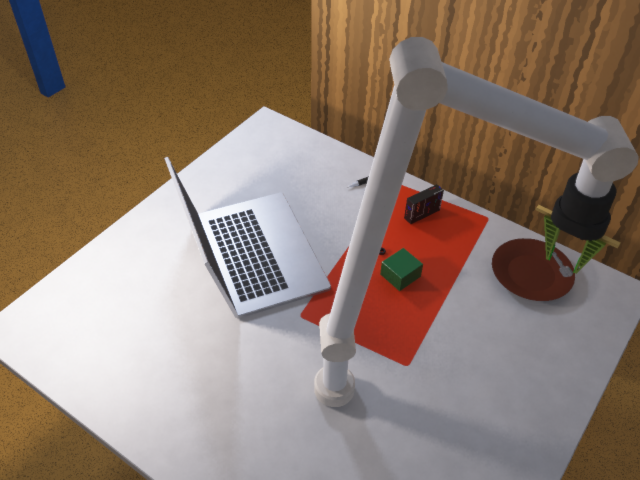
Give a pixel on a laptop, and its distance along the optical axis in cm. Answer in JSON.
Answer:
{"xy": [255, 252], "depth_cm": 160.6}

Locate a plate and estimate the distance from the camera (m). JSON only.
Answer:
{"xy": [531, 270], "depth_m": 1.592}

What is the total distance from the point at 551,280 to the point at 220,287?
2.449 feet

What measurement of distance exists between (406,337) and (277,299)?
0.952 ft

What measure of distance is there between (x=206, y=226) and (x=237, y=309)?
26.2 cm

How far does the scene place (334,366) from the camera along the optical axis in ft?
4.175

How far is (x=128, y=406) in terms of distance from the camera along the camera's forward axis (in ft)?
4.425

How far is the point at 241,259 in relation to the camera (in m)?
1.589

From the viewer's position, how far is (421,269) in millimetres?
1557

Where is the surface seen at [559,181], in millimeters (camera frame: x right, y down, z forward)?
(640, -156, 1854)

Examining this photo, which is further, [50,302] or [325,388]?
[50,302]

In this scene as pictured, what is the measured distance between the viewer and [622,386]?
2.169 m

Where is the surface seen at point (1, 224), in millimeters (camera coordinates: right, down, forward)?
(-1192, -58, 2597)

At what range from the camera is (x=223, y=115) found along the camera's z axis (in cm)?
306.0

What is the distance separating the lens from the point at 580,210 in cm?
98.9

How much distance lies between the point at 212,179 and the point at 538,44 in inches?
34.08

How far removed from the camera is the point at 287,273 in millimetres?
1565

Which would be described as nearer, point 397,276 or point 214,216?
point 397,276

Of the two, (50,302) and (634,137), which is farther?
(634,137)
